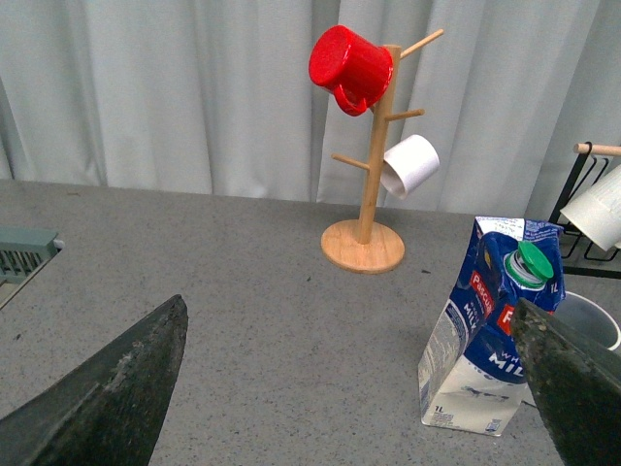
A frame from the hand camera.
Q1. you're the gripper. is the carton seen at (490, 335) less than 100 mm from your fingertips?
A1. nope

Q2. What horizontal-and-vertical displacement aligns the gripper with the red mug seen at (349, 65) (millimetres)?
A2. 31 mm to the right and 23 mm up

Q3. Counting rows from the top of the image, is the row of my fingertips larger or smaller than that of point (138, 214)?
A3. larger

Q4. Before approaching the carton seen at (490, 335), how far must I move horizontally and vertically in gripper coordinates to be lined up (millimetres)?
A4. 121 mm to the right and 134 mm down

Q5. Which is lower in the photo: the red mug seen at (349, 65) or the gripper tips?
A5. the gripper tips

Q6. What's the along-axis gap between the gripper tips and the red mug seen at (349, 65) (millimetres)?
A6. ~357 mm

